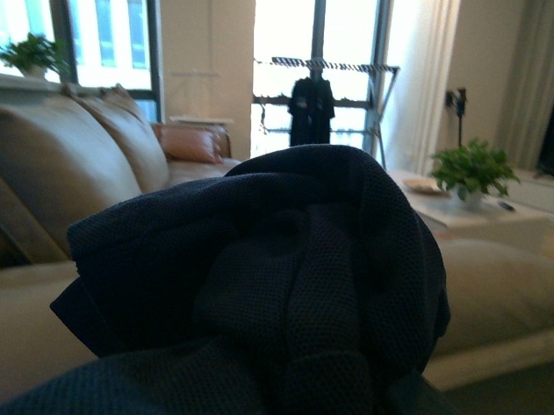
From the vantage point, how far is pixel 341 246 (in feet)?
0.245

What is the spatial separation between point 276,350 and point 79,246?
59 mm

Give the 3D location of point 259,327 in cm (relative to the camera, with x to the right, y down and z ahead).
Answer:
(-0.3, 2.2, 6.5)

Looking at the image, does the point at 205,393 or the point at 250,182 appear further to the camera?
the point at 250,182

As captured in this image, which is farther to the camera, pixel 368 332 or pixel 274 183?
pixel 274 183

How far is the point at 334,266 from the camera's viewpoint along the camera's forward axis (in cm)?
7.0

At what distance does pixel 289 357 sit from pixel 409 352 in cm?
2.3

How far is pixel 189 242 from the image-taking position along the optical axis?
9.1cm

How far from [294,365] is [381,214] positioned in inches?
1.49

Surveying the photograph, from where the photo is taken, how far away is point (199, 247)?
9.2 centimetres

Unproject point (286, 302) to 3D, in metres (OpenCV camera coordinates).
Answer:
(0.002, 0.018, 0.066)

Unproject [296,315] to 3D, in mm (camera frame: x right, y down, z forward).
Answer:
(3, 19, 62)

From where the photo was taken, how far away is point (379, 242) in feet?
0.253

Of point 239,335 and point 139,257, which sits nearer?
point 239,335

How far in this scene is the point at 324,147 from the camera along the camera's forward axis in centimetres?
9.4

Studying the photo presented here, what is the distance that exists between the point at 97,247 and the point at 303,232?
5.3 cm

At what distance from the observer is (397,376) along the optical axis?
64mm

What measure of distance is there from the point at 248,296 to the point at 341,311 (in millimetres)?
19

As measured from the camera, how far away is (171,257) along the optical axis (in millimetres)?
92

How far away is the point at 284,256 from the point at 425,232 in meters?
0.034

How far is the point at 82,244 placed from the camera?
8.9 cm
